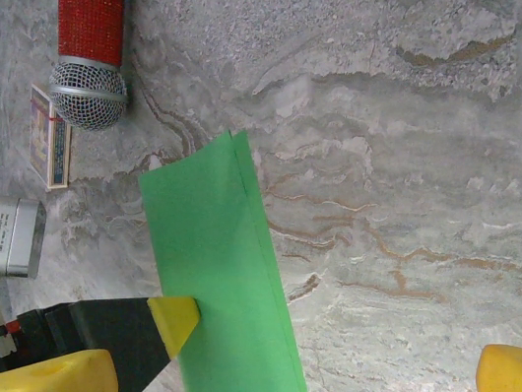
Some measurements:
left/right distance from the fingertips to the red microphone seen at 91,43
Probably 132 millimeters to the left.

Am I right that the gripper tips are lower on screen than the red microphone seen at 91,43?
Yes.

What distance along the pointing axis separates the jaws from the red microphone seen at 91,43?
About 205 millimeters, forward only.

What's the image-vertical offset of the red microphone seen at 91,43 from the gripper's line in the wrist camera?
71 millimeters up in the wrist view.

